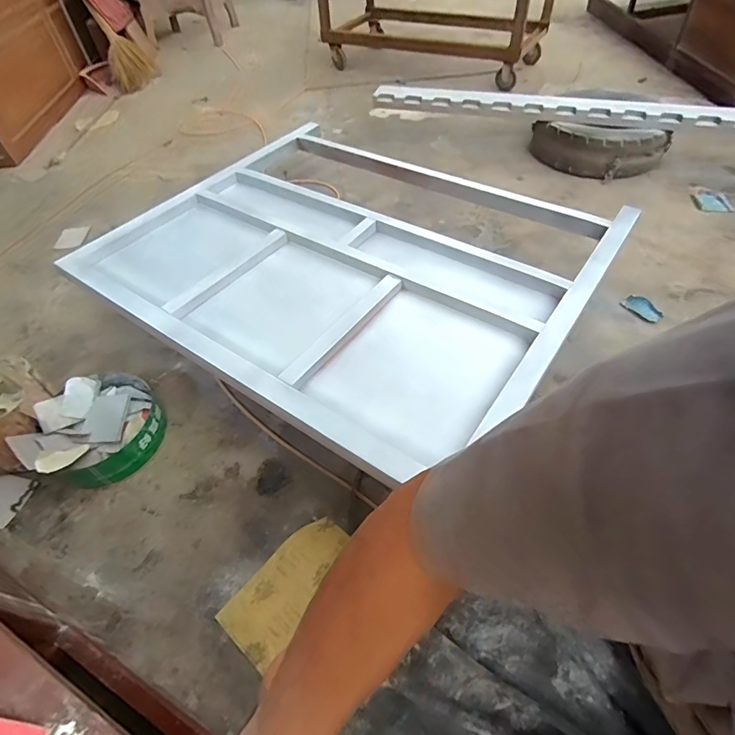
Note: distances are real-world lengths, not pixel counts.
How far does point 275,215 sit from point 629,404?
124.6cm

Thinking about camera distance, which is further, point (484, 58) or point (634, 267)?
point (484, 58)

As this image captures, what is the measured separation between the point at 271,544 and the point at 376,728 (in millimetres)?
568

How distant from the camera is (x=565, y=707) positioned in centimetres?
37.5

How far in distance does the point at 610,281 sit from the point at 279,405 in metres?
1.06

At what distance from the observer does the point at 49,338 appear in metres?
1.32

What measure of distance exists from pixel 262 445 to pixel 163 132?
1.96 meters

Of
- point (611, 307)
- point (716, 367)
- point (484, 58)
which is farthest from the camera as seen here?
point (484, 58)

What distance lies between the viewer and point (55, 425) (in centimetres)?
99.6

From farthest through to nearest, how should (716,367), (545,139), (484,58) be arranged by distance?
(484,58) > (545,139) > (716,367)

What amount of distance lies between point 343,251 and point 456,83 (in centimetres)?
182.9

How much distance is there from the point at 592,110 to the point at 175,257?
1574 millimetres

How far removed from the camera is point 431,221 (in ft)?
5.31

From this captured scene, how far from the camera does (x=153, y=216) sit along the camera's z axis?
1.28 metres

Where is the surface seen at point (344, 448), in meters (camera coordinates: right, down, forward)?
(-0.039, 0.139, 0.753)

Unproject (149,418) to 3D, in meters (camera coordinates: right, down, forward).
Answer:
(-0.505, 0.118, 1.020)

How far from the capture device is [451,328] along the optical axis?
37.47 inches

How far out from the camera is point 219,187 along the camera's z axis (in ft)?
4.45

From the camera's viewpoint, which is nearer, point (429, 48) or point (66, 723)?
point (66, 723)

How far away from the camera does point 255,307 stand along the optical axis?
3.407ft

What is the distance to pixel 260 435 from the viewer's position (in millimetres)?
1066

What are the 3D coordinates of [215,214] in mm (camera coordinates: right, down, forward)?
(-440, -444, 1279)

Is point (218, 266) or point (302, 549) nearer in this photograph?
point (302, 549)
